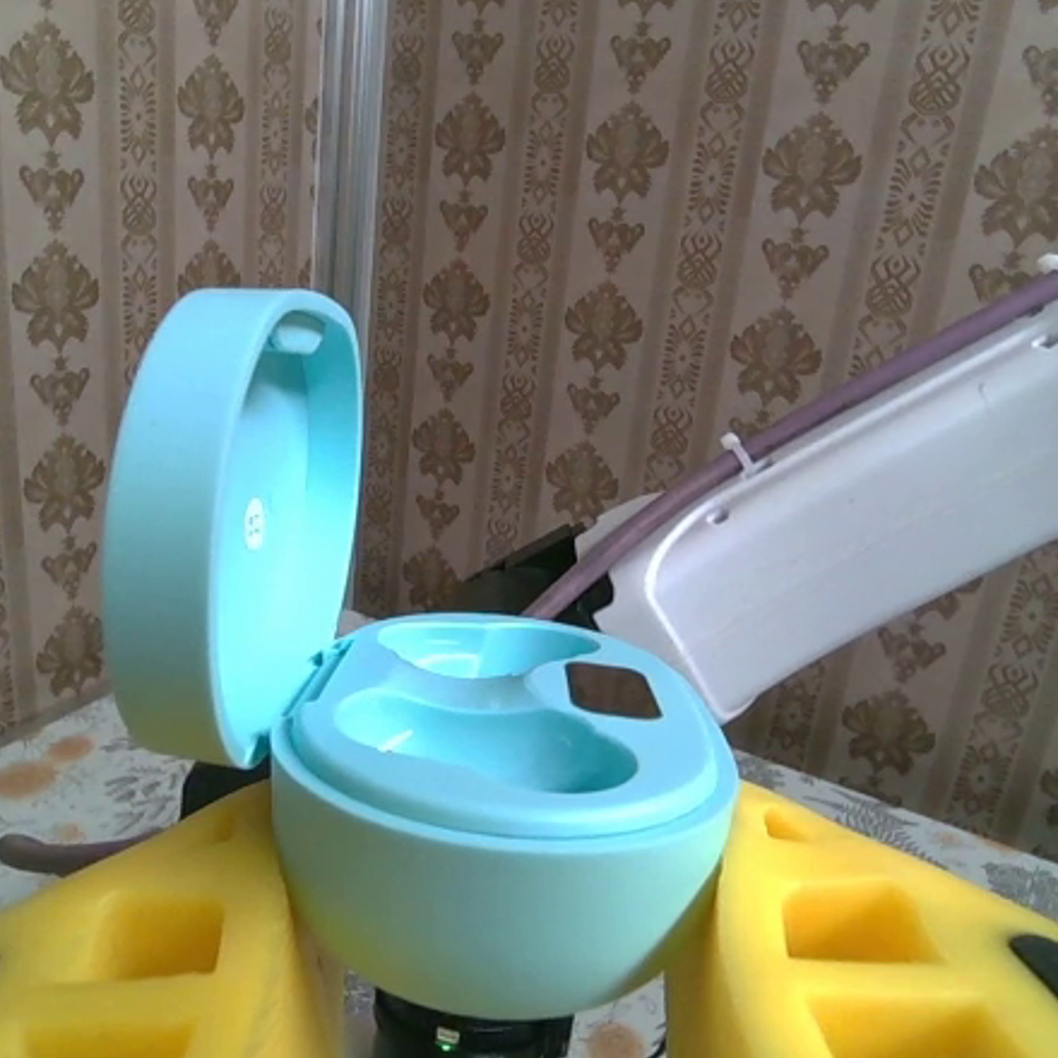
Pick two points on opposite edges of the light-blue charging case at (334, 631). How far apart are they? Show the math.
Physical span: about 5.5 cm
Edges: (127, 407), (652, 973)
Span in the image = sqrt((652 - 127)^2 + (973 - 407)^2) = 772 px
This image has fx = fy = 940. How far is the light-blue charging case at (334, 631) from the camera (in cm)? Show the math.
Distance = focal length * physical span / span in the image = 940 * 5.5 / 772 = 6.7 cm
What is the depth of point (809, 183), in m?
0.666
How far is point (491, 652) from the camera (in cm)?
10.5
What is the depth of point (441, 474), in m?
0.884
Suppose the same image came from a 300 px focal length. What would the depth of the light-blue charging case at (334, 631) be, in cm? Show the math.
Distance = focal length * physical span / span in the image = 300 * 5.5 / 772 = 2.1 cm
